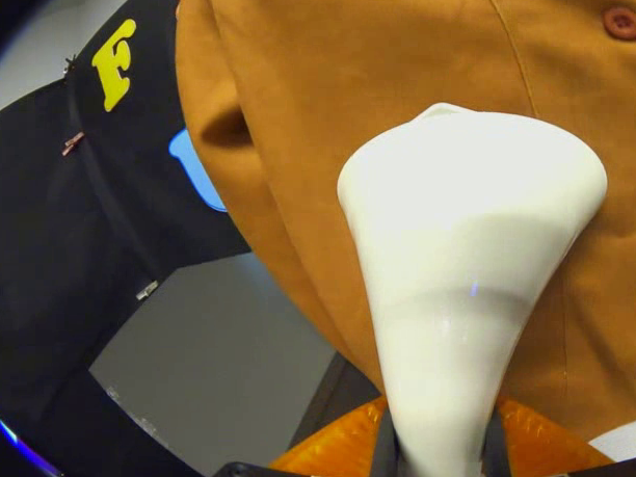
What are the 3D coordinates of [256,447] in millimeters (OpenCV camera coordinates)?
(-52, 139, 170)

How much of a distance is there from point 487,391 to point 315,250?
0.11m

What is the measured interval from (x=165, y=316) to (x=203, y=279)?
0.09 m

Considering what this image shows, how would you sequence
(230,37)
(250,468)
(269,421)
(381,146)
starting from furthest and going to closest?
(269,421)
(230,37)
(381,146)
(250,468)

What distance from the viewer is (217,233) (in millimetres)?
1051

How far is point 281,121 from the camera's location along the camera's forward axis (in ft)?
0.52

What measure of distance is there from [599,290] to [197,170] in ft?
3.25

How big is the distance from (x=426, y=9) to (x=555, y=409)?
253 mm

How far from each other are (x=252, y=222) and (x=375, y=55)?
0.401 feet

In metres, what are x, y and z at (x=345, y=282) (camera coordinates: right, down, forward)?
(0.014, 0.026, 0.177)

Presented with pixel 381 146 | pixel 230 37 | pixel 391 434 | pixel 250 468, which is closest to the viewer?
pixel 250 468

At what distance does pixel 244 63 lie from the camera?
6.17 inches

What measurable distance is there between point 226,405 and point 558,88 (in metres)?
0.29

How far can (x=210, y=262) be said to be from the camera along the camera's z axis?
1.864 ft

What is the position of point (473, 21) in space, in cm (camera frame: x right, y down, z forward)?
(4.8, -9.7, 9.5)

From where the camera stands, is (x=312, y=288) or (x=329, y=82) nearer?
(x=329, y=82)

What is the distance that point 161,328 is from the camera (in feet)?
1.46

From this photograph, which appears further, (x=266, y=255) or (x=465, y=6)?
(x=266, y=255)

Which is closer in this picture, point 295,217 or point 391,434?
point 391,434

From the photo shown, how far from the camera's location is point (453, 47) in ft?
0.34

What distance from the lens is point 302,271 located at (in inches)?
7.72

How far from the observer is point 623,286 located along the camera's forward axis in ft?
0.35

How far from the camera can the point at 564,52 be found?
3.23 inches
